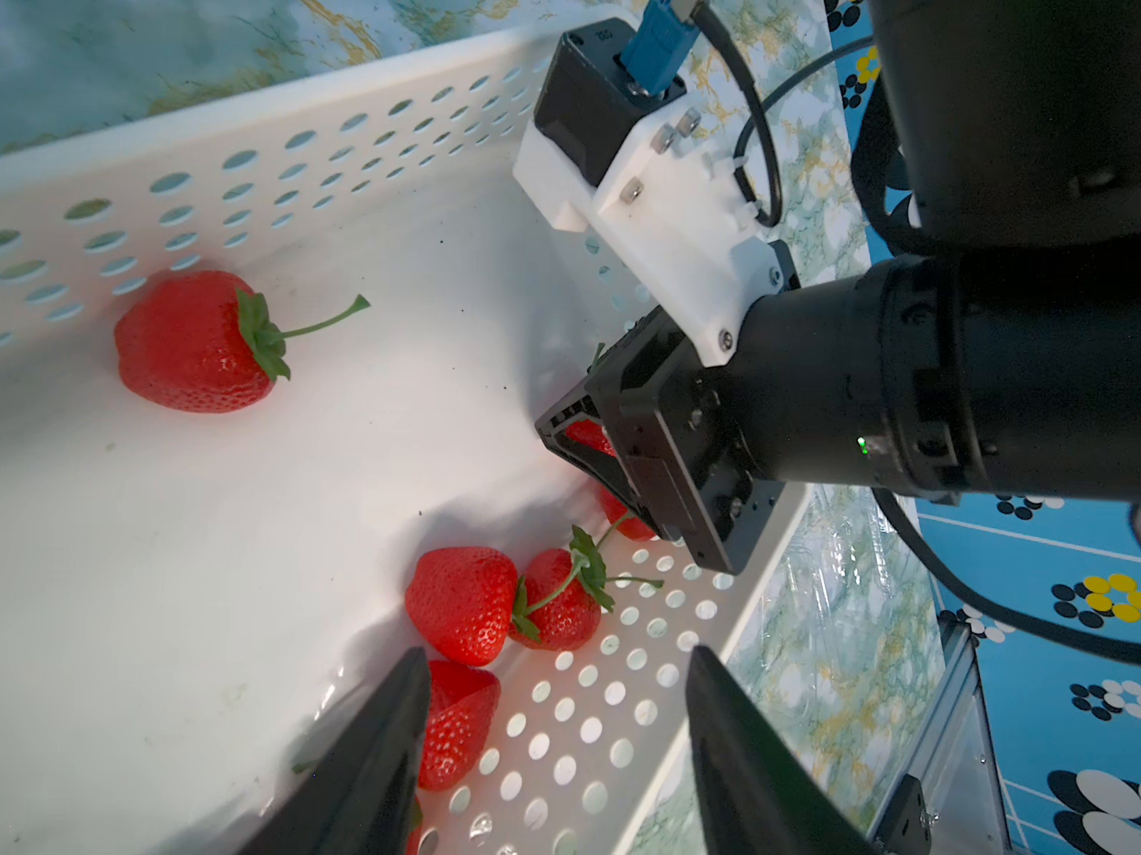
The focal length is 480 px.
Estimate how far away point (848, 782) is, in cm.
39.5
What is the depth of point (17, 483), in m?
0.131
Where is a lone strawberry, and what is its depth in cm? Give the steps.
Position in the image: (190, 345)
Opposite edges: (225, 412), (247, 285)
Size in pixels = sqrt((247 - 225)^2 + (412 - 285)^2) = 129 px
True size ≈ 3.6 cm
Depth = focal length * true size / size in pixels = 480 * 3.6 / 129 = 13.4 cm
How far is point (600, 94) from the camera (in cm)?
13.1
